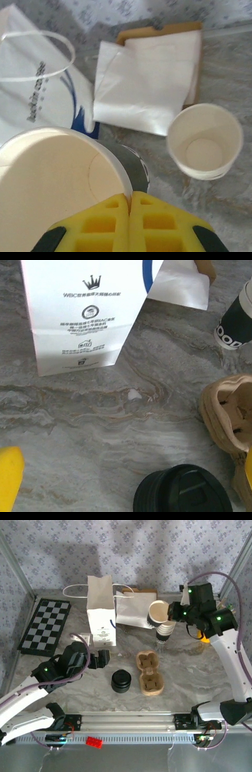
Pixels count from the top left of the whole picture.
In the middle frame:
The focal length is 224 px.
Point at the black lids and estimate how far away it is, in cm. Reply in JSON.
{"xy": [182, 491], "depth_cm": 22.9}
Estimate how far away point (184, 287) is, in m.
0.408
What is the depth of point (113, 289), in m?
0.208
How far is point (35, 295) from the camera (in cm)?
18.7
